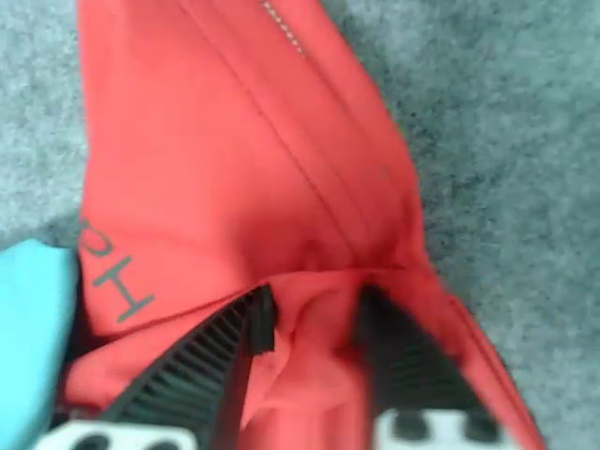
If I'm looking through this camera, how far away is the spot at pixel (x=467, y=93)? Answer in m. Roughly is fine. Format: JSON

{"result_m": 0.12}

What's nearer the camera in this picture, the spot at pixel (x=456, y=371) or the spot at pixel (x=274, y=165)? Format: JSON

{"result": "spot at pixel (x=456, y=371)"}

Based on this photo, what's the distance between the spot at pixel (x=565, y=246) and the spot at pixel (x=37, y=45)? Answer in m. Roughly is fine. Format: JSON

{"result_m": 0.18}

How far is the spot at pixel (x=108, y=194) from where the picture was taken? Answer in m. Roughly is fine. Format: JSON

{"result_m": 0.13}

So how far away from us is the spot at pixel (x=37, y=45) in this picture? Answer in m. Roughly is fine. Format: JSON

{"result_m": 0.14}

